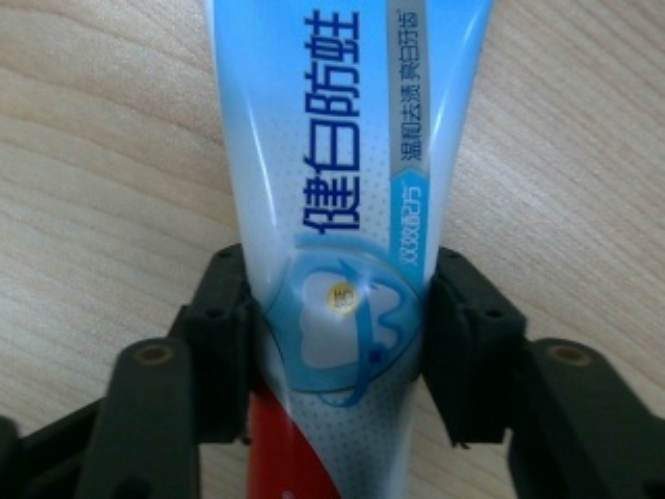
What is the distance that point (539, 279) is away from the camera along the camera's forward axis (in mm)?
115

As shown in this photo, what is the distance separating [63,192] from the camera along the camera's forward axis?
0.10 m

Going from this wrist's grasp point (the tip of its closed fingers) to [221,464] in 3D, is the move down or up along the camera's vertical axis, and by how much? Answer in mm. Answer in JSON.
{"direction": "down", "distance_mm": 48}

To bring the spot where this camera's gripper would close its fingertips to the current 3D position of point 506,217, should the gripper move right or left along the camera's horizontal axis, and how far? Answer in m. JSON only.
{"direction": "right", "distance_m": 0.041}

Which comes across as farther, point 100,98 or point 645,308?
point 645,308

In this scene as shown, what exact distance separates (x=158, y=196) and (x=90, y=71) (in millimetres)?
31

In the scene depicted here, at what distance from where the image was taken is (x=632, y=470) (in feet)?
0.17

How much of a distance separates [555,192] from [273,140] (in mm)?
73

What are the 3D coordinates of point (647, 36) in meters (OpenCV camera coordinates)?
(0.069, -0.047, 0.105)

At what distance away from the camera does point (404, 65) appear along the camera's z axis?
0.07m

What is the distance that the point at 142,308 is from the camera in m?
0.11

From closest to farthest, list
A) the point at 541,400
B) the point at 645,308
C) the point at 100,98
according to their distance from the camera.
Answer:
1. the point at 541,400
2. the point at 100,98
3. the point at 645,308

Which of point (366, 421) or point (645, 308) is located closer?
point (366, 421)

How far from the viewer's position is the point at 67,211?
4.01 inches

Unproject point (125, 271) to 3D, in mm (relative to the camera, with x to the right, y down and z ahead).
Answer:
(-50, 5, 106)

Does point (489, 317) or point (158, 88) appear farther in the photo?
point (158, 88)

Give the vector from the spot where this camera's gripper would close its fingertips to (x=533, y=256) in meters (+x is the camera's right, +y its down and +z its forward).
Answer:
(0.049, -0.005, 0.001)

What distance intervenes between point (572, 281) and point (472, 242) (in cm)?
2.7

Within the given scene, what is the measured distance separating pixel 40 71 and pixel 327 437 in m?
0.10

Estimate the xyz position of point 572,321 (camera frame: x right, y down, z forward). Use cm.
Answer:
(6.0, 1.8, 11.8)

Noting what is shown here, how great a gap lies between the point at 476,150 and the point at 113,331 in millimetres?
98

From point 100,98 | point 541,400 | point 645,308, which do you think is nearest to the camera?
point 541,400

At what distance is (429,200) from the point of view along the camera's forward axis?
75mm

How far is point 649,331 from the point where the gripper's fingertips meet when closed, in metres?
0.08

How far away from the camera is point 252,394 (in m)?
0.08

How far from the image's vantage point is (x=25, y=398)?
0.11m
